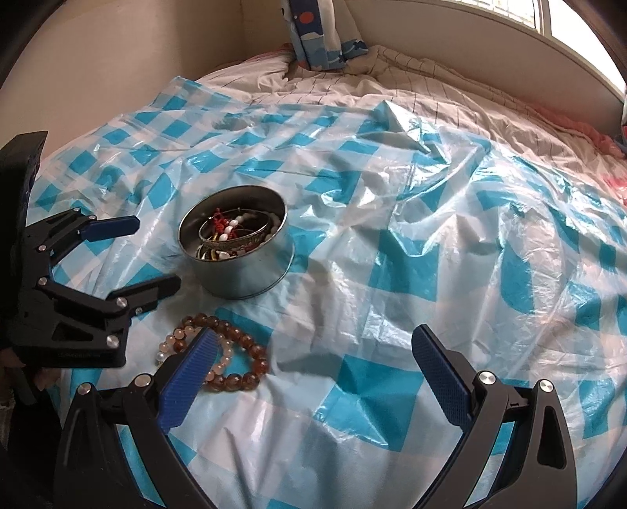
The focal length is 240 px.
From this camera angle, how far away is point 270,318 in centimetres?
17.6

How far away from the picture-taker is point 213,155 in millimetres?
360

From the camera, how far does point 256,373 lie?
149mm

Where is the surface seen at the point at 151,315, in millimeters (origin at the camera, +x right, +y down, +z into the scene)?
(-143, 46, 172)

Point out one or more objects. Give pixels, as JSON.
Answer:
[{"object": "pale pink bead bracelet", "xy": [224, 361]}, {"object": "amber-brown round-bead bracelet", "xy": [239, 345]}]

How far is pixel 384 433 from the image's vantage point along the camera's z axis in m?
0.107

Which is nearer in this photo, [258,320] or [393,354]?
[393,354]

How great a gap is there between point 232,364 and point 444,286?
166mm

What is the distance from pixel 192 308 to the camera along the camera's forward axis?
0.186 metres

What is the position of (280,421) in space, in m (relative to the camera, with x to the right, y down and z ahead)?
(-0.020, 0.093, 0.119)

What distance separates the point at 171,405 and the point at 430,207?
0.836 ft

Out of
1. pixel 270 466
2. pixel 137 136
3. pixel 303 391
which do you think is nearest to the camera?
pixel 270 466

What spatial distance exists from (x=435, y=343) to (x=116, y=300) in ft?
0.535

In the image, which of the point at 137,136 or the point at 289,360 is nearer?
the point at 289,360

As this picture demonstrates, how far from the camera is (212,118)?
1.548 feet

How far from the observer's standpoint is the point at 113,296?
0.101 m

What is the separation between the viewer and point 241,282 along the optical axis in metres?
0.180

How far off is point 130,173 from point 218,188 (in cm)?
25.8
